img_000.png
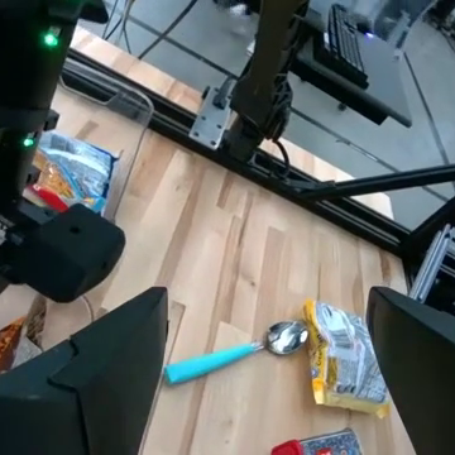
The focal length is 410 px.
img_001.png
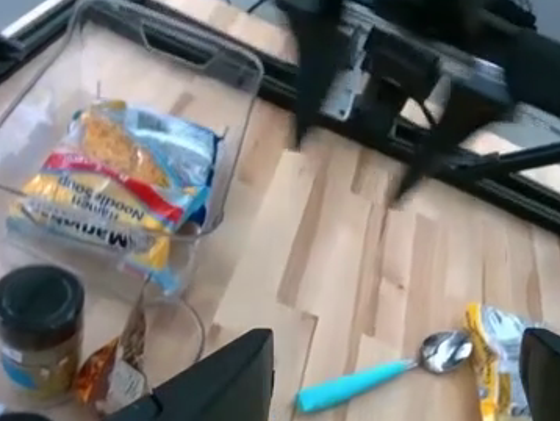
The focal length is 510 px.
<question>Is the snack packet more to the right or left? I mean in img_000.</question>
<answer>right</answer>
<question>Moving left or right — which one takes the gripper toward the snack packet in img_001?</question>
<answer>right</answer>
